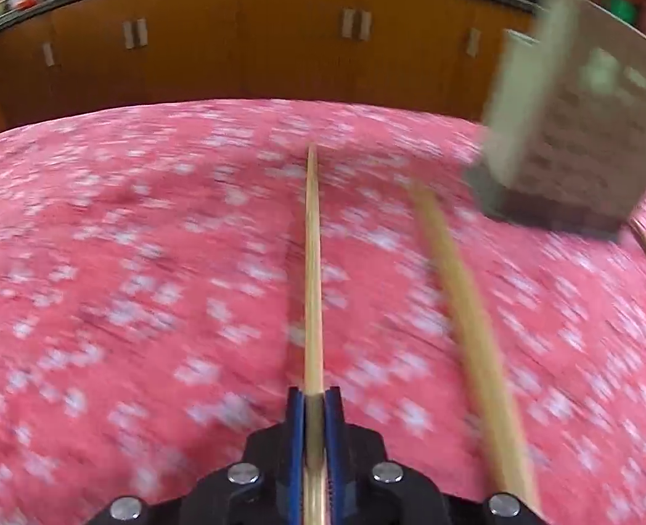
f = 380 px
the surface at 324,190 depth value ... 21.1cm
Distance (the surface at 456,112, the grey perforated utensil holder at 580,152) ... 131.2cm
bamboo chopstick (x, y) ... 312,276
